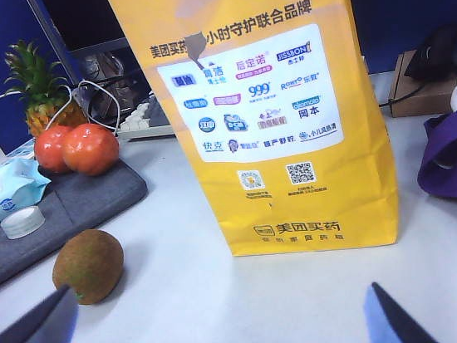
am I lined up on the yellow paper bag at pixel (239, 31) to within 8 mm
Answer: no
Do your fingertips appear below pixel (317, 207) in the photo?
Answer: Yes.
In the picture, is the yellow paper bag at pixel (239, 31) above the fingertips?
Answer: Yes.
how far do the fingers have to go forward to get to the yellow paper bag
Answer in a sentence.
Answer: The forward distance from the fingertips along the approach axis to the yellow paper bag is 175 mm.
